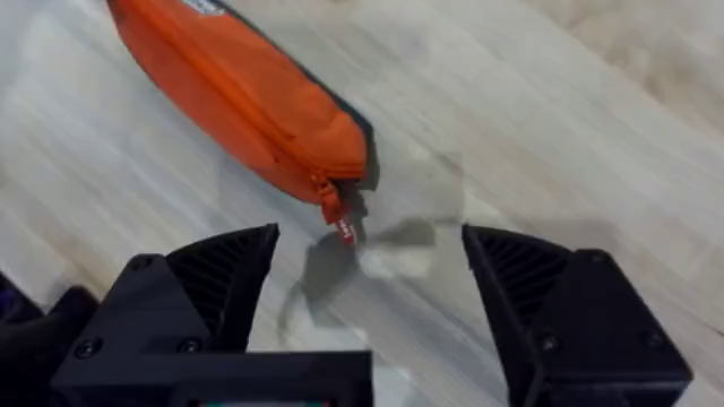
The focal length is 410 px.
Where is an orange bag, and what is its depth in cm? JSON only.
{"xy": [279, 122], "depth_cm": 24.8}
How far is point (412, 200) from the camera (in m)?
0.322
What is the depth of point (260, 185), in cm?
33.5
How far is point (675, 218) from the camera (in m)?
0.300
